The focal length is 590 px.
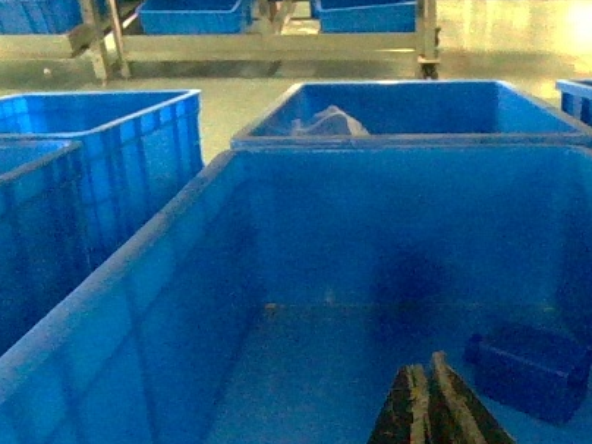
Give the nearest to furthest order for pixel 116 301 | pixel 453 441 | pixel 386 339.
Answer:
pixel 453 441, pixel 116 301, pixel 386 339

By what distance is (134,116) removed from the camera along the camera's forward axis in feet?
2.498

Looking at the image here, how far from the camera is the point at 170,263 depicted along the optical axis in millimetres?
349

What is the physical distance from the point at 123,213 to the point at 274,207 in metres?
0.255

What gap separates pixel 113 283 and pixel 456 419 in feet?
0.725

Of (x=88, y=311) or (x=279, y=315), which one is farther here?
(x=279, y=315)

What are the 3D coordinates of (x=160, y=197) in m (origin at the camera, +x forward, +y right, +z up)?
(0.835, -0.181, 0.033)

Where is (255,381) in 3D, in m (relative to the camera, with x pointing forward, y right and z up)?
(0.467, -0.031, -0.126)

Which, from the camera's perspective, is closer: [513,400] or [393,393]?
[393,393]

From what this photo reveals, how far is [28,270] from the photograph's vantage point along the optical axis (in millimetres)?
514

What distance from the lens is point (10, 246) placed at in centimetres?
49.0

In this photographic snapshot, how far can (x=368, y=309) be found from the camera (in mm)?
549

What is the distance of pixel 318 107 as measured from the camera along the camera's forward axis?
0.984m

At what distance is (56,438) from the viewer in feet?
0.717

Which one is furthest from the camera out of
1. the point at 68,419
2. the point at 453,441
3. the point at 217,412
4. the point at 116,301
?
the point at 217,412

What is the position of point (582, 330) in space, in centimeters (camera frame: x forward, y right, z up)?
(44.7, 22.9, -8.7)

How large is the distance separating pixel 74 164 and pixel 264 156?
0.629 ft

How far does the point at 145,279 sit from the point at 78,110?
0.811 meters

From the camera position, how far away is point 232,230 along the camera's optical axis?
19.29 inches

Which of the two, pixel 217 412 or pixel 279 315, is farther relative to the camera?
pixel 279 315

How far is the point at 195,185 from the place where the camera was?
425 mm

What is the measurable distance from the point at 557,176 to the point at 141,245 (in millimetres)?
357

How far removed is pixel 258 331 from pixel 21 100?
722mm
